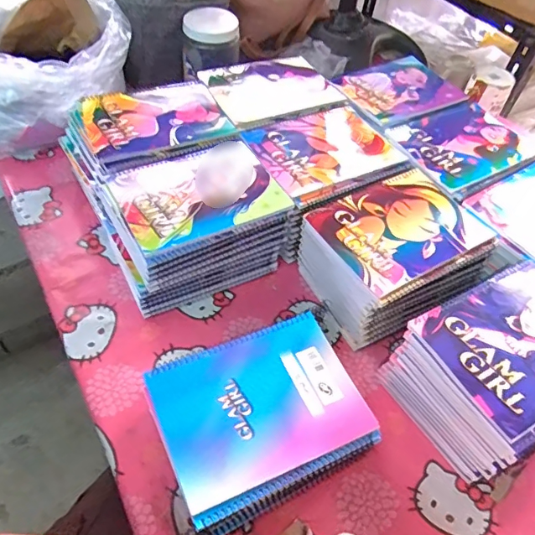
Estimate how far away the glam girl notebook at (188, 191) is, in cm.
62.9
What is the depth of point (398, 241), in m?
0.624
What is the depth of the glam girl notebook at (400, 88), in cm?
84.2
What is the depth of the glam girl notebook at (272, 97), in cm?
80.1
